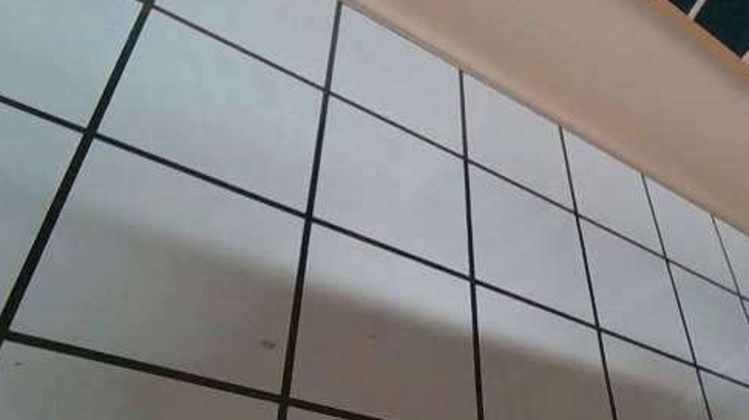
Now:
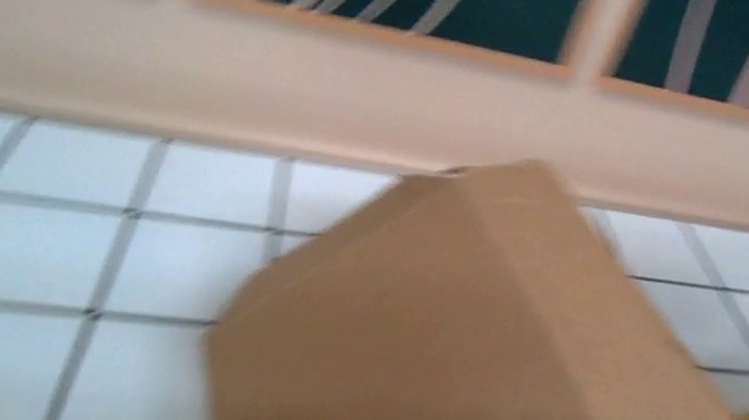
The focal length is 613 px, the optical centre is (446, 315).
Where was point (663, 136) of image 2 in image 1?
[656, 67]
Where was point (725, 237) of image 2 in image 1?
[678, 203]
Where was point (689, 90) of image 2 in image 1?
[705, 21]
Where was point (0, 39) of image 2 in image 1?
out of view
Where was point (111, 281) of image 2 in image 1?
out of view
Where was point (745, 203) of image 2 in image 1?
[704, 174]
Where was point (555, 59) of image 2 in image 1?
out of view
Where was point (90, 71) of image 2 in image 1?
out of view
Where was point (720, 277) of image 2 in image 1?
[667, 245]
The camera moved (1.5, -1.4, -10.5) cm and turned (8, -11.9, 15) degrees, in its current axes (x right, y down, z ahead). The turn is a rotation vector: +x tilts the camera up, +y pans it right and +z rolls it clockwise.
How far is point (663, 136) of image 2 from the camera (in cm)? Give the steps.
Match in image 1: (656, 67)
Lens distortion: small
Corrected for the turn = (656, 67) rotated by (-8, 11.9, -15) degrees = (728, 82)
Parallax in x = 728 − 663 = 65 px
Pixels from centre = 728 − 446 = 282 px
Depth = (focal length × move right − pixels from centre × move ahead) / parallax = (613 × 1.5 − 282 × (-10.5)) / 65 = (919.5 − (-2961)) / 65 = 3880.5 / 65 = 59.7 cm
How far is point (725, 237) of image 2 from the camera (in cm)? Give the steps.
Match in image 1: (678, 203)
Lens distortion: small
Corrected for the turn = (678, 203) rotated by (-8, 11.9, -15) degrees = (799, 205)
Parallax in x = 799 − 725 = 74 px
Pixels from centre = 799 − 446 = 353 px
Depth = (focal length × move right − pixels from centre × move ahead) / parallax = (613 × 1.5 − 353 × (-10.5)) / 74 = (919.5 − (-3706.5)) / 74 = 4626 / 74 = 62.5 cm
